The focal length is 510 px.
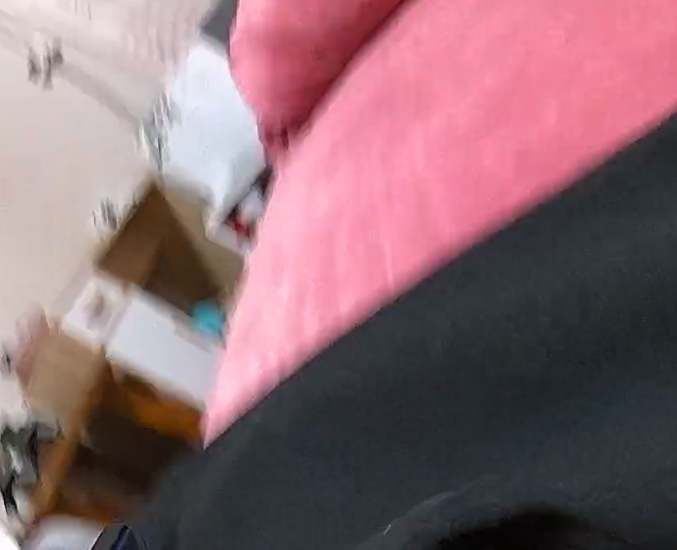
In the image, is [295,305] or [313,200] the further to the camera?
[313,200]

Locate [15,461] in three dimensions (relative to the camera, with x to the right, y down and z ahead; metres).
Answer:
(-0.921, 0.493, 1.163)

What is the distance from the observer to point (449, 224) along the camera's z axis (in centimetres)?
30.9

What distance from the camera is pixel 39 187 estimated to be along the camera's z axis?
214.5cm

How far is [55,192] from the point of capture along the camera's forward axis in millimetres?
2151

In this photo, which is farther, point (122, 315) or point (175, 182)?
point (175, 182)

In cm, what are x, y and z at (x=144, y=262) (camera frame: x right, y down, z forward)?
(-78.3, -7.4, 197.6)

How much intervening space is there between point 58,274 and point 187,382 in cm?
87.5

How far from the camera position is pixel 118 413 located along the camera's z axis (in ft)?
4.327

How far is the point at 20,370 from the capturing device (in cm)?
145.7

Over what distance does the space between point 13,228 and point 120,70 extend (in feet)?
2.774

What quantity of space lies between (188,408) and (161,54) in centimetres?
134.8

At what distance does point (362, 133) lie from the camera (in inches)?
23.52

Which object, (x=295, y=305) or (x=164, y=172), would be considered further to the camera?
(x=164, y=172)

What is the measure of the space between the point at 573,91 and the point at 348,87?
0.623 m

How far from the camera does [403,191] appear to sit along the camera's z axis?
394mm

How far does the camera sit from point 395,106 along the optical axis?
0.550 m
